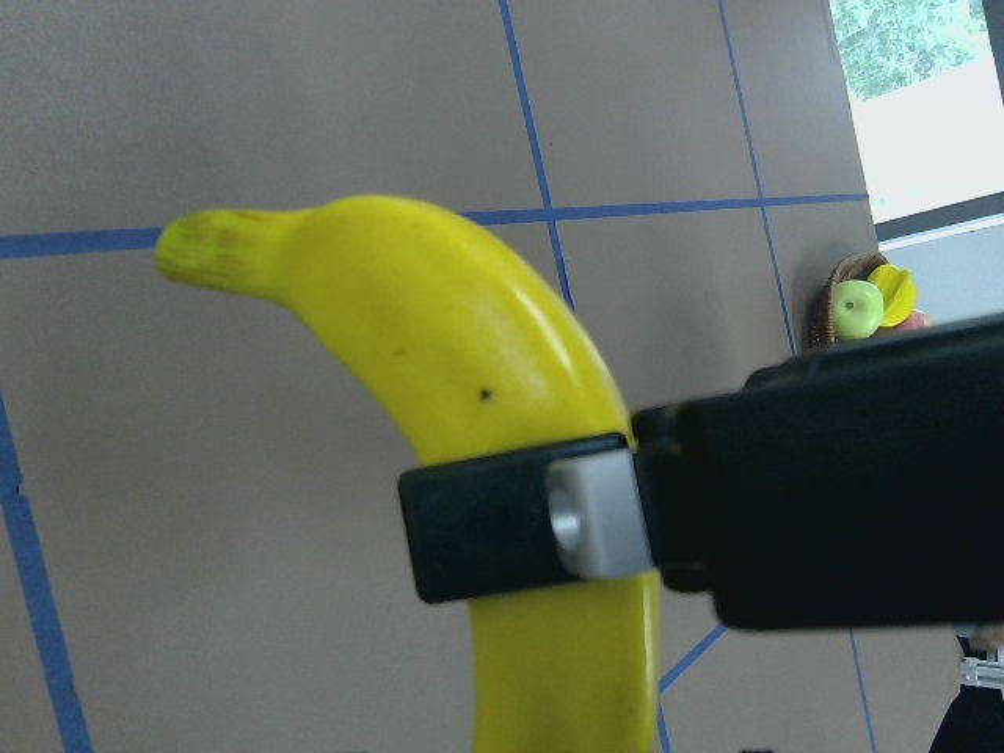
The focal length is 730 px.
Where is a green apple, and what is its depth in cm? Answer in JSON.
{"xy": [858, 305], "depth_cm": 89.6}
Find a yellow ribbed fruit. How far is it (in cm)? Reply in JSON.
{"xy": [441, 320], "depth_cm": 12.4}
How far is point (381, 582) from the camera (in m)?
0.428
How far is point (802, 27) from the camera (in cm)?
103.5
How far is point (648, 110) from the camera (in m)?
0.707
